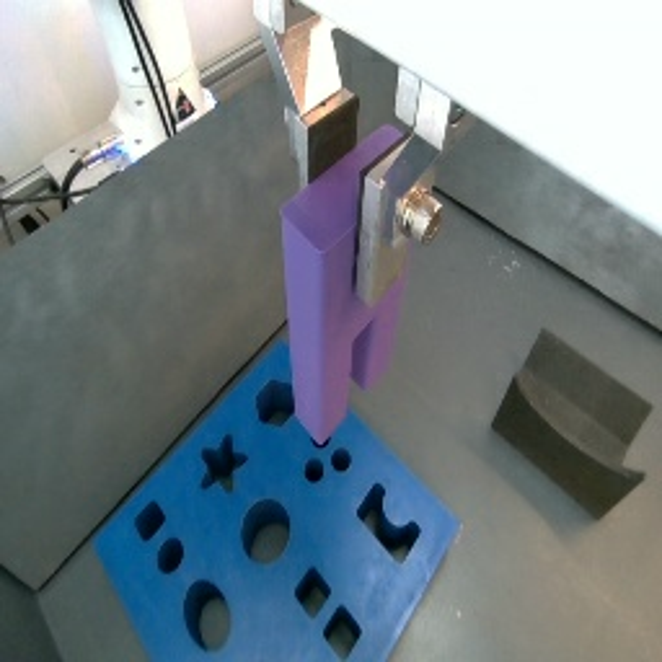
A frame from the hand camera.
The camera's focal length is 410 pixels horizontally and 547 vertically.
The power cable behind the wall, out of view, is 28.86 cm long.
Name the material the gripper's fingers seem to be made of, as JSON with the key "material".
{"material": "metal"}
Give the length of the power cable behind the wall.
28.86 cm
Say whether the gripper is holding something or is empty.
The gripper is closed on a purple object.
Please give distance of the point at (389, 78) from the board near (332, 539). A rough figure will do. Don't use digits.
fifty-one centimetres
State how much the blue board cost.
Can't tell from the photo.
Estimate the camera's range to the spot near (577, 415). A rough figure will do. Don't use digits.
forty-four centimetres
